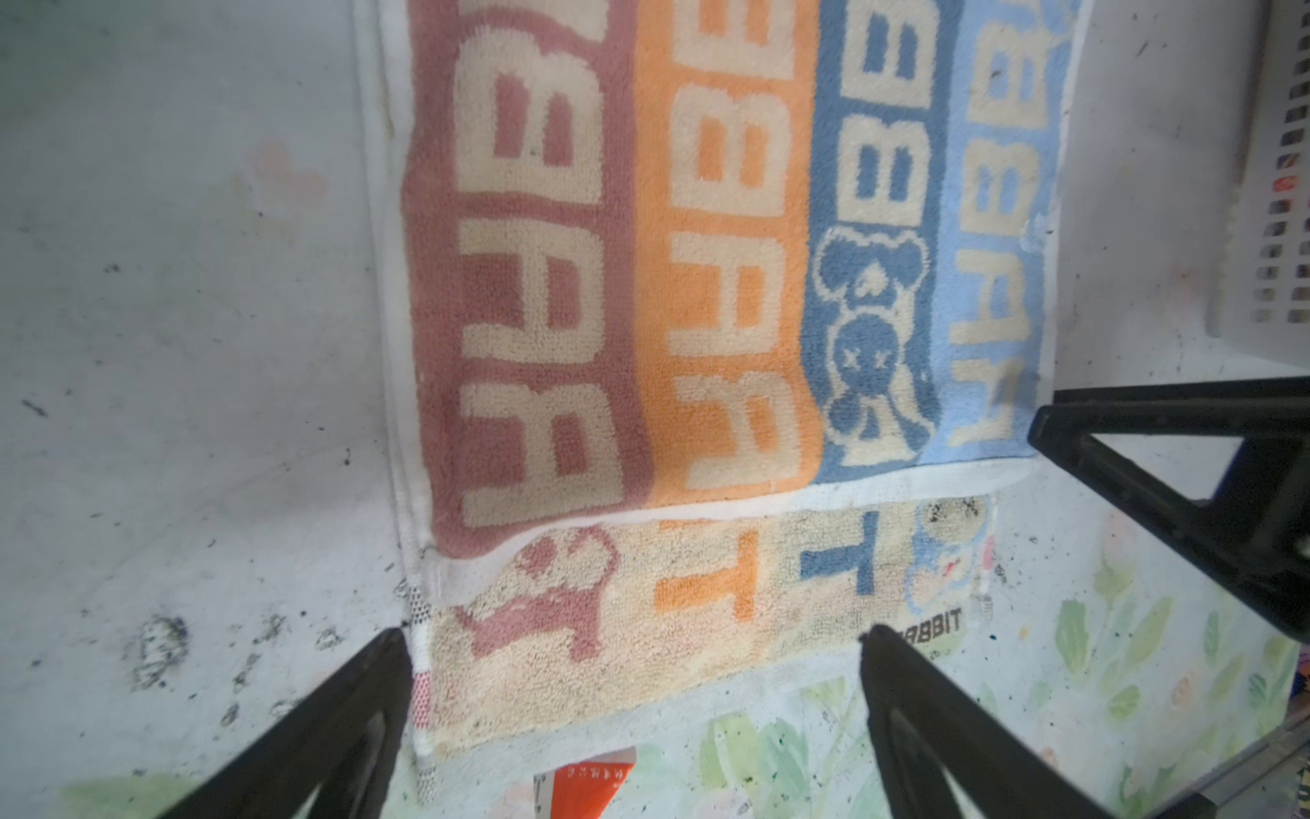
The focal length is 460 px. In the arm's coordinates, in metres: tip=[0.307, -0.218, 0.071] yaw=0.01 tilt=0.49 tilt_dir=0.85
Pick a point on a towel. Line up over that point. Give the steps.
Towel: at (716, 214)
Where the gripper would land: (571, 539)
Gap right in the image: about 0.047 m
Gap up in the image: about 0.098 m
Image right, in the arm's axes = (cos(yaw), sin(yaw)) = (cos(0.01), sin(0.01)) = (1.000, 0.010)
Image up, in the arm's axes = (-sin(yaw), cos(yaw)) = (-0.010, 1.000)
Move = gap right * image right + gap up * image up = 0.047 * (1.000, 0.010) + 0.098 * (-0.010, 1.000) = (0.046, 0.098) m
Goal = tip + move = (0.307, -0.218) + (0.046, 0.098) = (0.353, -0.120) m
Length of the move = sqrt(0.046^2 + 0.098^2) = 0.108 m
Already lined up (within 0.02 m)? 0.108 >= 0.02, so no
